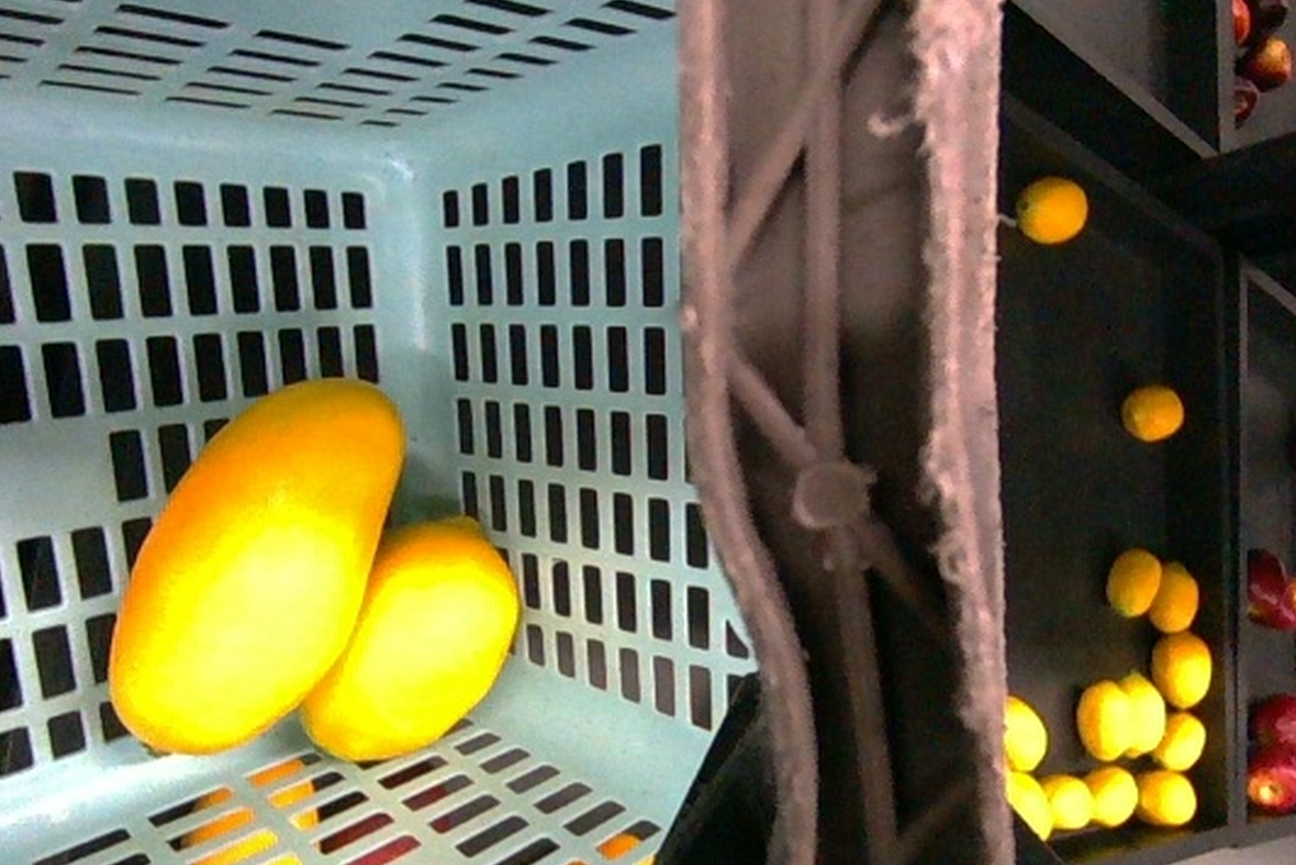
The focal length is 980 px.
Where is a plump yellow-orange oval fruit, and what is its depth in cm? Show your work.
Position in the image: (244, 593)
Endpoints: (187, 751), (322, 381)
Apparent span = √((322 - 187)² + (751 - 381)²) = 394 px
True span ≈ 10.4 cm
Depth = focal length · true span / apparent span = 980 · 10.4 / 394 = 25.9 cm
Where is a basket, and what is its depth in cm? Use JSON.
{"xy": [276, 142], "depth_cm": 28.7}
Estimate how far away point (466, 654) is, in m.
0.299
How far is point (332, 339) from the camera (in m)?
0.307
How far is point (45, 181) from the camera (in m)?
0.250
